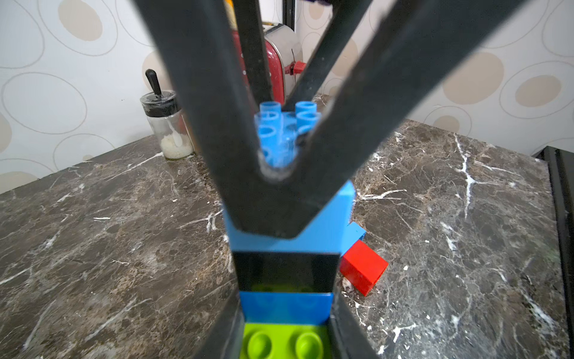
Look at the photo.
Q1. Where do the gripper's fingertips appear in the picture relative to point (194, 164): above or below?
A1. below

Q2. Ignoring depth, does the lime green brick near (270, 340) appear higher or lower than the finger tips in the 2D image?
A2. lower

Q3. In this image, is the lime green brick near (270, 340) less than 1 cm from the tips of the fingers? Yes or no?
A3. no

